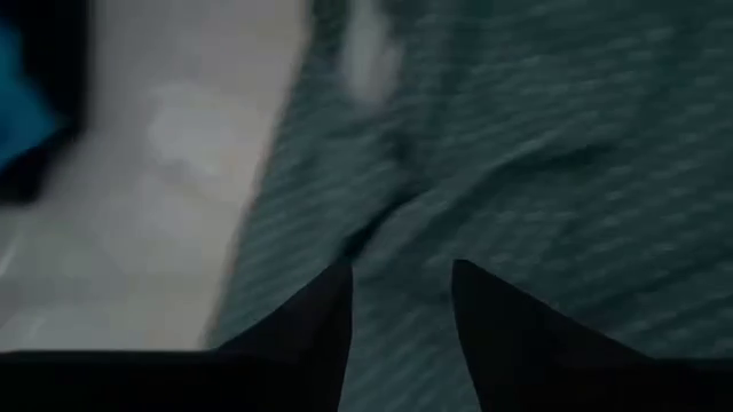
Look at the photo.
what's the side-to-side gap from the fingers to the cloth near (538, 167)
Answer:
5.9 centimeters right.
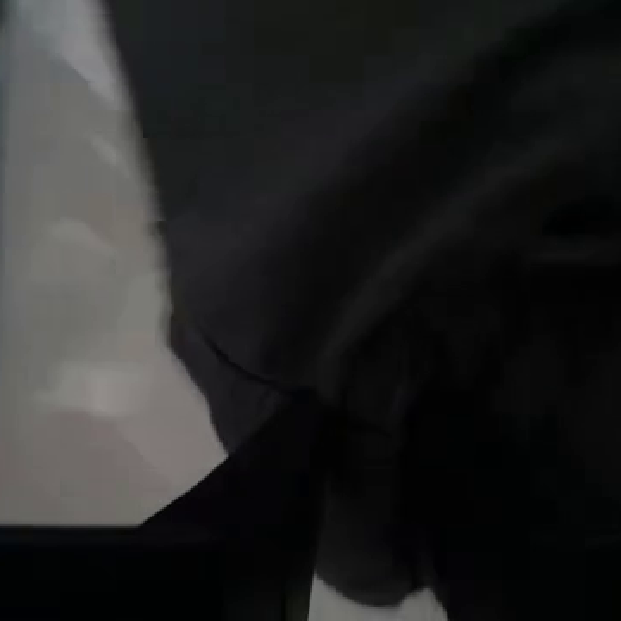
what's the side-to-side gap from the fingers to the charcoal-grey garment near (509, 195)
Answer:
3.1 centimeters right.
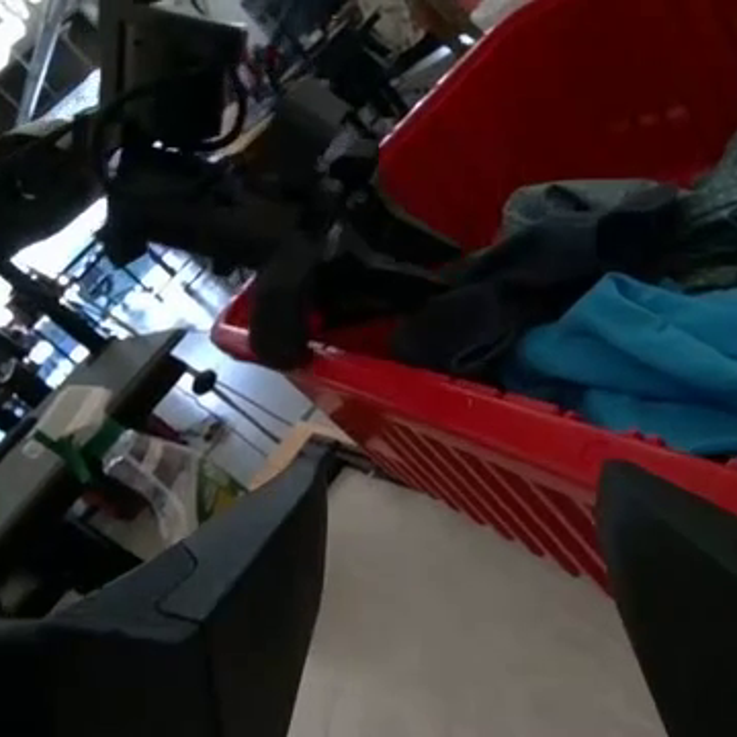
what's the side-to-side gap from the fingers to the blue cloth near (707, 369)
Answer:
11.7 centimeters right.
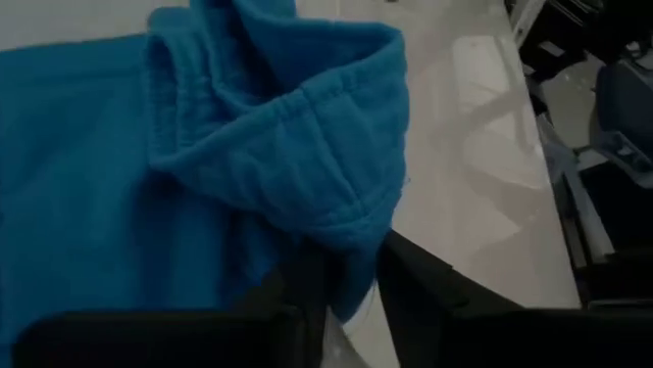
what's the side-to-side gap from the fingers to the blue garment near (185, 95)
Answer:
6.3 centimeters left.
